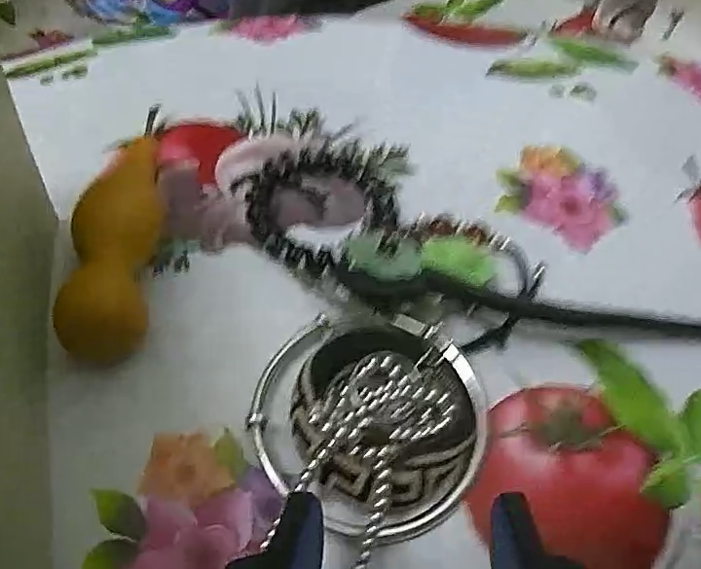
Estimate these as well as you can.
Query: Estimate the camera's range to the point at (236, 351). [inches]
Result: About 6.7 in from the camera.
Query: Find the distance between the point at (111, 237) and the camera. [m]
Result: I'd estimate 0.164 m.
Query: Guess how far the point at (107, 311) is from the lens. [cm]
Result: Close to 14.9 cm.
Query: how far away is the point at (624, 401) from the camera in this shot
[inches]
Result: The point at (624, 401) sits about 6.9 in away.
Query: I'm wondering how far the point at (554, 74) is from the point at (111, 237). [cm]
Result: approx 22.5 cm
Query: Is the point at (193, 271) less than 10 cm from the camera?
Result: No
